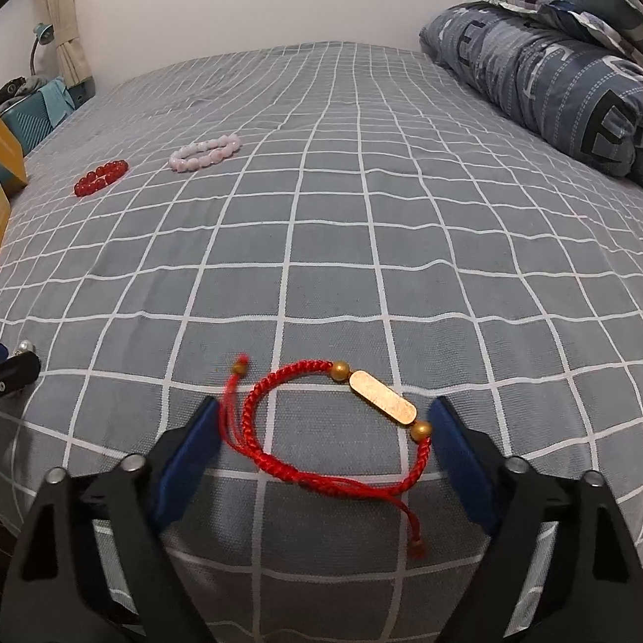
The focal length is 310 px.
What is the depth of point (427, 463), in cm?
9.7
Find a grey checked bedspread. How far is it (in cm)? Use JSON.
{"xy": [383, 224], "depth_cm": 18.6}
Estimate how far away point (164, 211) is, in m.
0.200
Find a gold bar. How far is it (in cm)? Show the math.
Location: (363, 383)
Edge pixels: (350, 375), (414, 419)
Size in the image = √((414 - 350)² + (419 - 375)²) = 78 px
Actual size ≈ 2.9 cm
Depth = focal length · actual size / size in the image = 310 · 2.9 / 78 = 11.5 cm
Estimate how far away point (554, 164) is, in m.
0.267
